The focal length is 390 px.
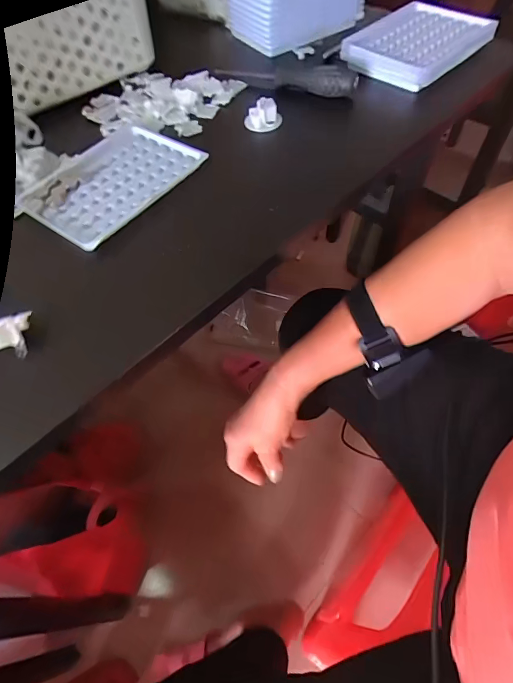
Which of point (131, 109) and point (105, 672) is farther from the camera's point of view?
point (105, 672)

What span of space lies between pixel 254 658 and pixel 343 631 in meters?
0.144

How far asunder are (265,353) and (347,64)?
77.6 cm

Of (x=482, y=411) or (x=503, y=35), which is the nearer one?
(x=482, y=411)

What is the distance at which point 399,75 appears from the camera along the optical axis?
366 mm

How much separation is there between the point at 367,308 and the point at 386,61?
235mm

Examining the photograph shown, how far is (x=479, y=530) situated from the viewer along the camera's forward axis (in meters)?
0.258

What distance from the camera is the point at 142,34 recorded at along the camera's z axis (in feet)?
1.286

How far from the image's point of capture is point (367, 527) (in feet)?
2.742

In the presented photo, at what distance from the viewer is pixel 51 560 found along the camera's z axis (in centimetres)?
62.2

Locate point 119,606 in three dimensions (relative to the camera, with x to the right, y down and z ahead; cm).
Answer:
(-25.4, 48.9, 72.7)

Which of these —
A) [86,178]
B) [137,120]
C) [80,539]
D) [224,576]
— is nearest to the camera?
[86,178]

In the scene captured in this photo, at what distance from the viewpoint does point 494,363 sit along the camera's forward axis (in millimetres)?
406

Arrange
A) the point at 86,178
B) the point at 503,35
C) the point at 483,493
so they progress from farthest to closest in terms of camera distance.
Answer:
the point at 503,35 > the point at 86,178 > the point at 483,493

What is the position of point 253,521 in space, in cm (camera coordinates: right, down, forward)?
(-0.9, 46.2, 100.9)

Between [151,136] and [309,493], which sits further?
[309,493]

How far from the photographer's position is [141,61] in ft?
1.346

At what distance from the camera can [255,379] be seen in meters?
0.986

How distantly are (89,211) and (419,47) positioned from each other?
35.0cm

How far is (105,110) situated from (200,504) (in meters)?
0.894

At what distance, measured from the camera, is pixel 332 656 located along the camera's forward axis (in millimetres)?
600

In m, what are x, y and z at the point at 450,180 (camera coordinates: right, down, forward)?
(0.425, -0.352, 0.862)

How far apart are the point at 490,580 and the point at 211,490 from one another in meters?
0.857
